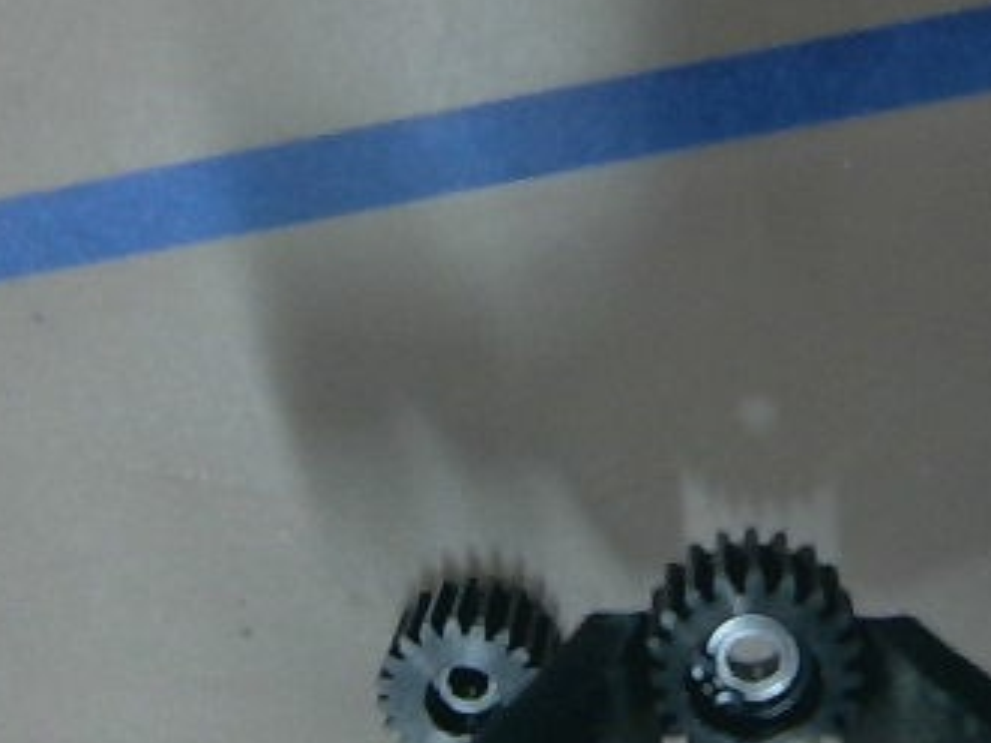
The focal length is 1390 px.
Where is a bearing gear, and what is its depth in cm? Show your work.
Position in the image: (758, 648)
Endpoints: (654, 667), (861, 633)
Apparent size = √((861 - 654)² + (667 - 633)²) = 210 px
Real size ≈ 2.1 cm
Depth = focal length · real size / apparent size = 1390 · 2.1 / 210 = 13.9 cm
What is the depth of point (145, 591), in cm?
17.5
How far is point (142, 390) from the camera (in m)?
0.169
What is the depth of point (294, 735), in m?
0.178
